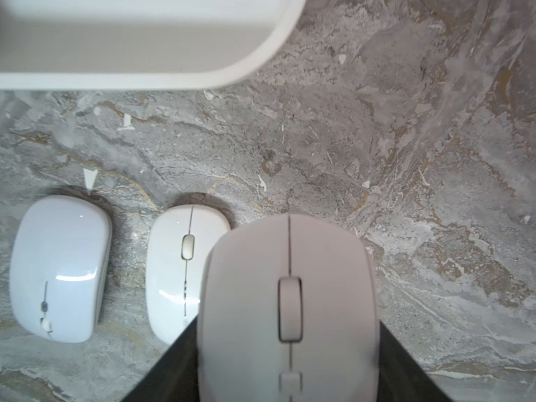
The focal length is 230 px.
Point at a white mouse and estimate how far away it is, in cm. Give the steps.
Pixel: (62, 239)
Edges: (46, 338), (70, 196)
Apparent size = sqrt((70 - 46)^2 + (338 - 196)^2) = 144 px
Physical size ≈ 10.5 cm
Depth = focal length * physical size / apparent size = 230 * 10.5 / 144 = 16.8 cm
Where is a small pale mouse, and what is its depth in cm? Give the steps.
Pixel: (288, 327)
Edges: (200, 308), (376, 308)
Apparent size = 376 - 200 = 176 px
Physical size ≈ 5.2 cm
Depth = focal length * physical size / apparent size = 230 * 5.2 / 176 = 6.8 cm
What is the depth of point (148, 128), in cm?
16.6
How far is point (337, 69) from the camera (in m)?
0.165
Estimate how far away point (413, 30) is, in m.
0.162
